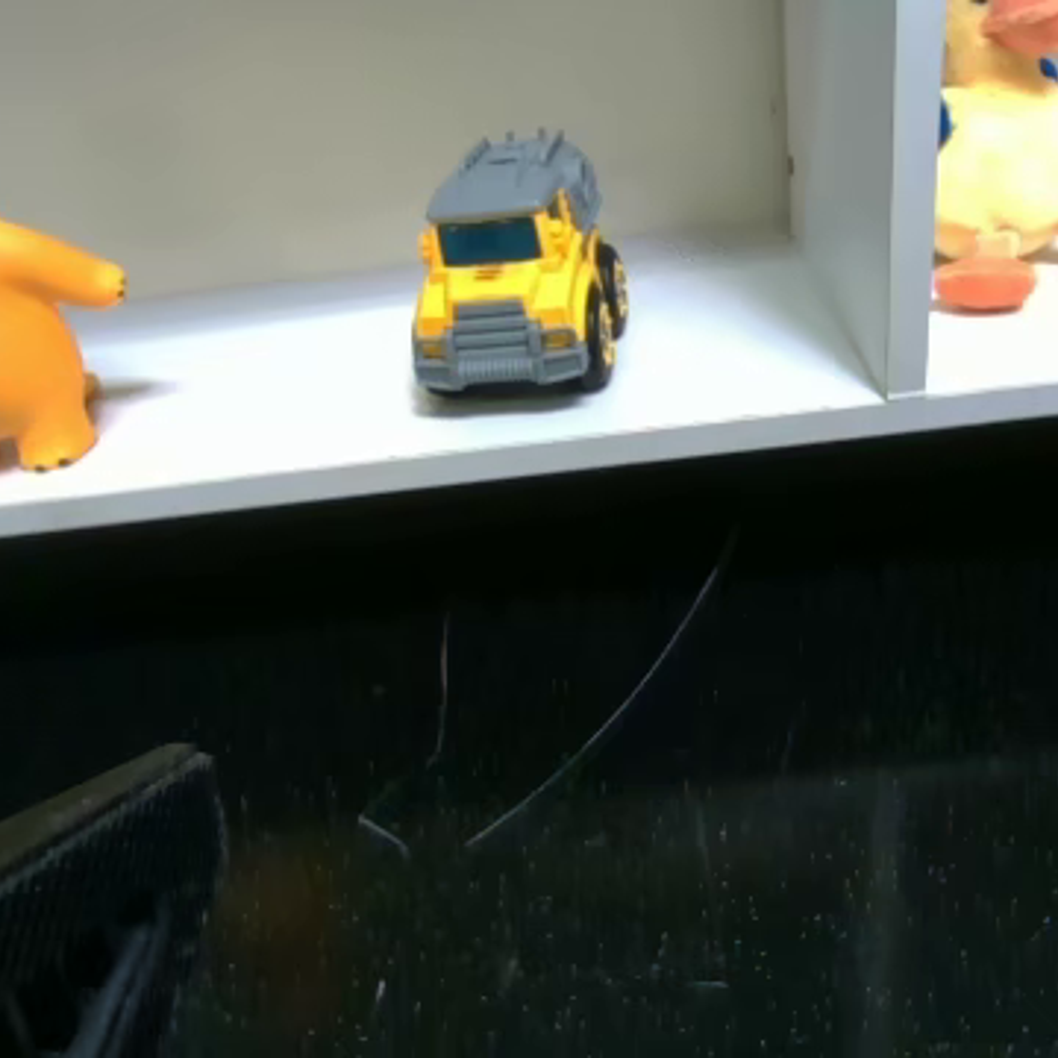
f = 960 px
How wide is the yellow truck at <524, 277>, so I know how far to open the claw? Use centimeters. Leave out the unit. 7.3
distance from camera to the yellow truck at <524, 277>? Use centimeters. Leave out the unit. 30.9
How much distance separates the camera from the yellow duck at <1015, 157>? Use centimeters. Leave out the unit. 33.1
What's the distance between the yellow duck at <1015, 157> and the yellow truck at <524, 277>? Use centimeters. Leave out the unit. 17.7
